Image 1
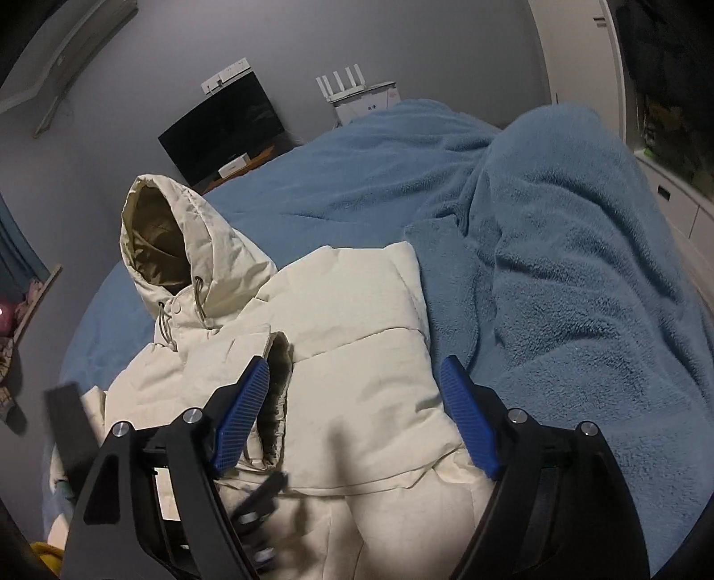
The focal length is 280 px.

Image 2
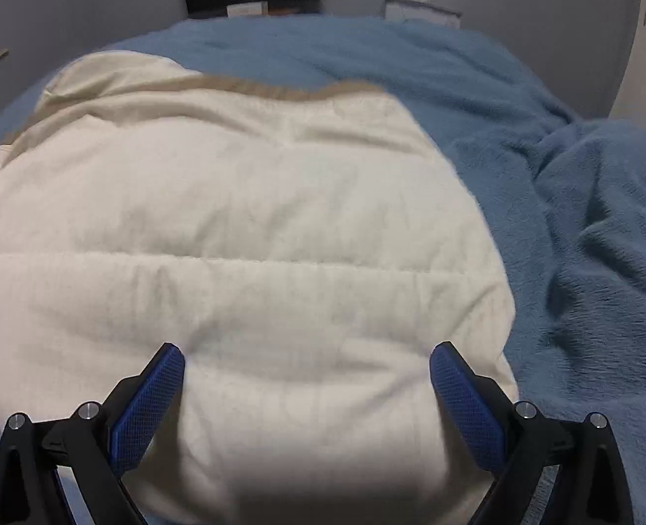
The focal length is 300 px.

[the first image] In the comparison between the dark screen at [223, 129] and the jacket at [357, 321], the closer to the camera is the jacket.
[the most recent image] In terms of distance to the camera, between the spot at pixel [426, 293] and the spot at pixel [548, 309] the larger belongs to the spot at pixel [548, 309].
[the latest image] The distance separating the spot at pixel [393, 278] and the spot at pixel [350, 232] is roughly 1.1 inches.
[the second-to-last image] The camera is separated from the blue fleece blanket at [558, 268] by 5.5 inches.
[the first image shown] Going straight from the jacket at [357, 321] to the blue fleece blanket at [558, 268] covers 6.3 inches.
